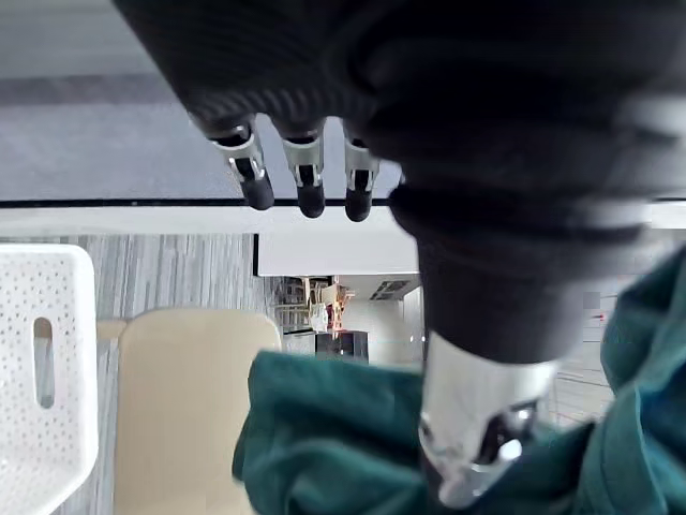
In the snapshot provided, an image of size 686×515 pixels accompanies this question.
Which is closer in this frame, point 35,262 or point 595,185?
point 595,185

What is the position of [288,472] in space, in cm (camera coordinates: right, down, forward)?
(-2.3, 7.6, 12.1)

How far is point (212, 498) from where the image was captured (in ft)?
1.266

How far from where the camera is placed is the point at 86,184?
32.8 centimetres

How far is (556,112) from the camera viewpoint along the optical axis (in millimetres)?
40

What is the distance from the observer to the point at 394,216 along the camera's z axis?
0.068 meters

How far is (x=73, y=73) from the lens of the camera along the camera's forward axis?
0.308m

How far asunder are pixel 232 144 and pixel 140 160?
27.5 cm

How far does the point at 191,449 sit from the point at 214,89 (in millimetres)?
442

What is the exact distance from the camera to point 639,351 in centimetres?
13.9

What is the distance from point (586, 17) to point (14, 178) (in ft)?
1.555

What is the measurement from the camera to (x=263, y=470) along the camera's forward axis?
123 mm

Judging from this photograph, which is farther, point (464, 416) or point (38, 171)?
point (38, 171)

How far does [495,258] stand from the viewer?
2.18 inches

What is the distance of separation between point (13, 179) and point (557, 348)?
0.477 meters

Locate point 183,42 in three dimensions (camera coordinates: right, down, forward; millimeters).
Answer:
(-29, -39, 56)

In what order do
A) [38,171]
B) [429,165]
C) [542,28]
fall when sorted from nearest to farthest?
[542,28]
[429,165]
[38,171]

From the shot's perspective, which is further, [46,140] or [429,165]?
[46,140]

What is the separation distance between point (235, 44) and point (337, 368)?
0.356 ft

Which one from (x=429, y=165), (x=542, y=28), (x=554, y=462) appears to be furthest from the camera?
(x=554, y=462)

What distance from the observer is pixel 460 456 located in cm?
7.4

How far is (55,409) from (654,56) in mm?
513

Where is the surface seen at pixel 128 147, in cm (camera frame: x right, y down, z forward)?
(-23.0, -12.4, 33.2)
